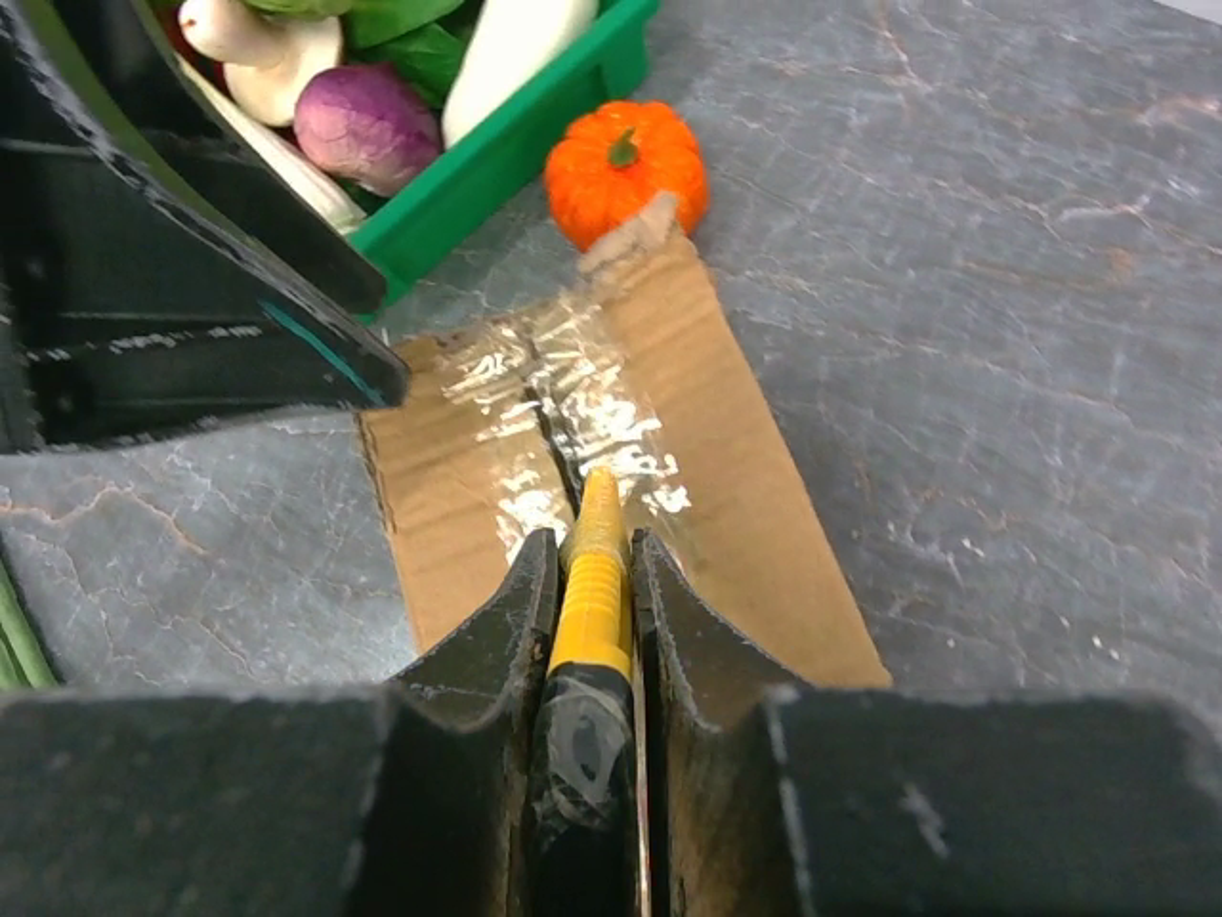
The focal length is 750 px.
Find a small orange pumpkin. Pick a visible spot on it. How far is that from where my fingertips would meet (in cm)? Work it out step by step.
Where the fingertips would meet: at (596, 551), depth ~ 14.9 cm
Small orange pumpkin: at (631, 151), depth ~ 33.9 cm
Forward = object depth - fingertip depth = 33.9 - 14.9 = 19.0 cm
Right of the fingertips ~ 1.3 cm
Down from the fingertips ~ -15.8 cm
Straight-line distance = sqrt(forward**2 + right**2 + down**2) = sqrt(19.0**2 + 1.3**2 + (-15.8)**2) = 24.7 cm
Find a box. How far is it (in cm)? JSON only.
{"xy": [499, 157], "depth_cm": 37.4}
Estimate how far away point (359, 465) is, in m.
0.383
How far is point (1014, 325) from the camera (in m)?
0.339
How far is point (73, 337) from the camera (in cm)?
15.1
